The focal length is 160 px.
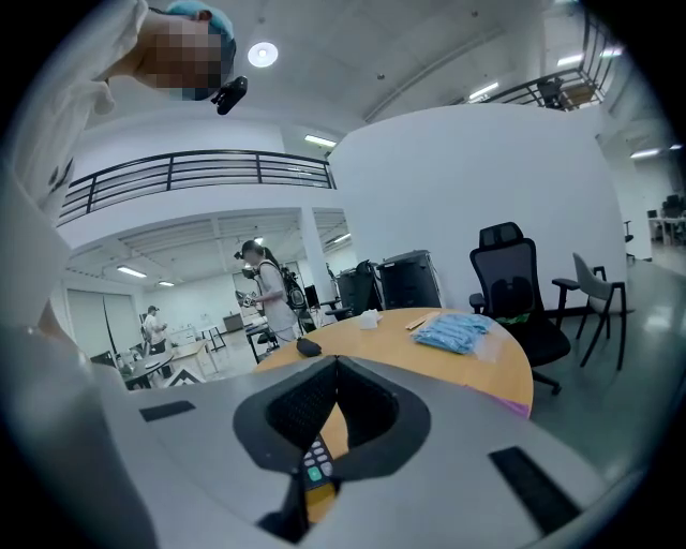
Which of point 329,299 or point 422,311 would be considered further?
point 329,299

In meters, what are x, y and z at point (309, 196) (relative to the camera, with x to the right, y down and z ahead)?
(-0.548, -1.502, 2.802)

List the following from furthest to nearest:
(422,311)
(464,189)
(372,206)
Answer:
1. (372,206)
2. (464,189)
3. (422,311)

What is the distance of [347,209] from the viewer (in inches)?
121.96

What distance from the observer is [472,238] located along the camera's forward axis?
155.9cm

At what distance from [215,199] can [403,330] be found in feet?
9.04

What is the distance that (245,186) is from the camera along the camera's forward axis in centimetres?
214.0

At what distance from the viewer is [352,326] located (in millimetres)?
901

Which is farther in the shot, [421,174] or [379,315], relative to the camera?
[421,174]

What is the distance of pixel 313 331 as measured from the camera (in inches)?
38.13

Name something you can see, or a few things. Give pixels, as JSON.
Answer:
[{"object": "calculator keys", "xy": [316, 463]}]

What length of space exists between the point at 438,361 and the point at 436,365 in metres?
0.01

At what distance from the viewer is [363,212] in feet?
9.12

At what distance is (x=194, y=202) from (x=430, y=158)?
326.1 centimetres

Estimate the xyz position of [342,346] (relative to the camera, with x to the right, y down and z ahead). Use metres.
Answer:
(0.016, 0.306, 0.679)

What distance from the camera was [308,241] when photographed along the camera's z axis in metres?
2.75

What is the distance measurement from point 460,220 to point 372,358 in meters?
1.99

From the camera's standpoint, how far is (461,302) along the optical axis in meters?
1.78
